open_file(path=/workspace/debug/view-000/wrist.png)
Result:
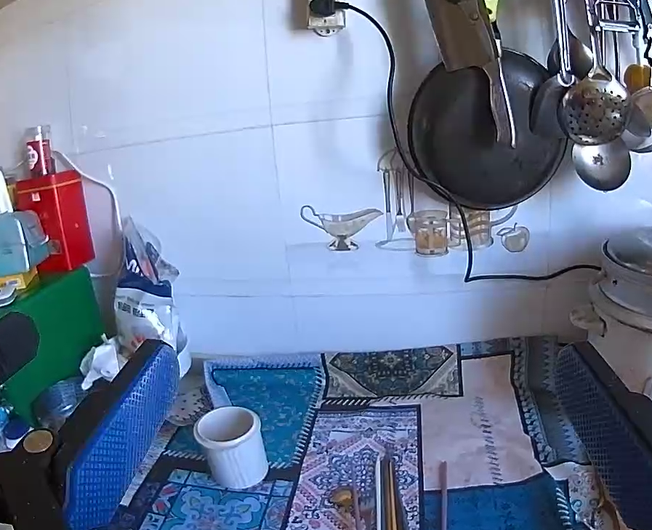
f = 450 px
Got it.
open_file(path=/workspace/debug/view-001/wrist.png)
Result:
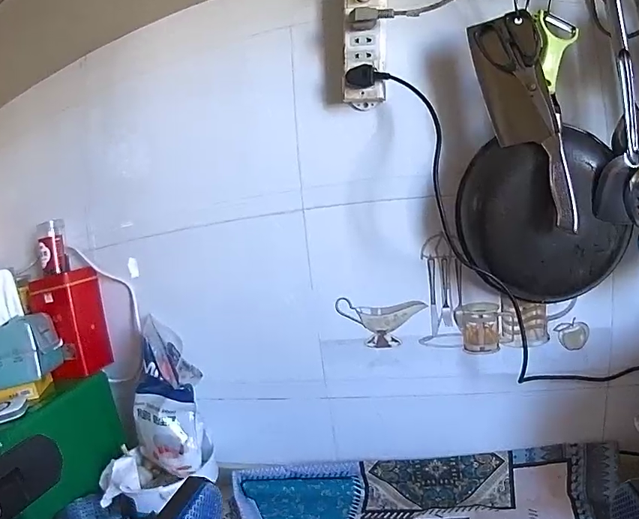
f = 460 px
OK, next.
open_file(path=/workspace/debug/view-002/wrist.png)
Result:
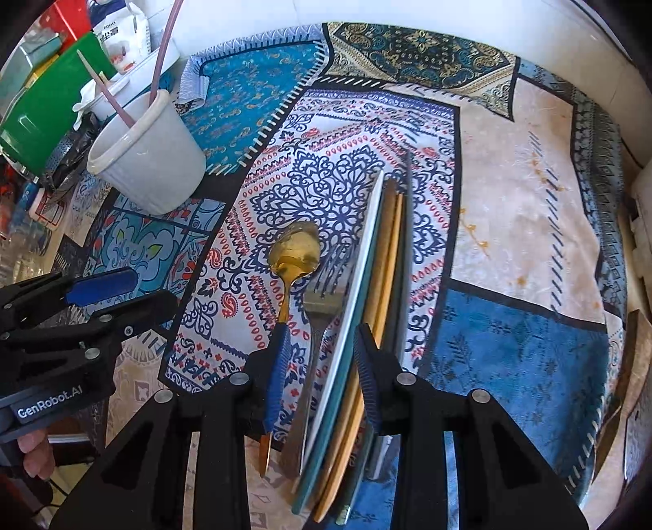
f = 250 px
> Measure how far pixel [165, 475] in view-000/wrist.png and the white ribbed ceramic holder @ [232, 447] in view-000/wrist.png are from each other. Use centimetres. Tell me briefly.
Around 16.3 cm.
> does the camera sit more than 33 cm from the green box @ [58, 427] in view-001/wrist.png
yep
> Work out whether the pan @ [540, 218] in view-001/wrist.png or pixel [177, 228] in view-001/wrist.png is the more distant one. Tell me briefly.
That would be pixel [177, 228] in view-001/wrist.png.
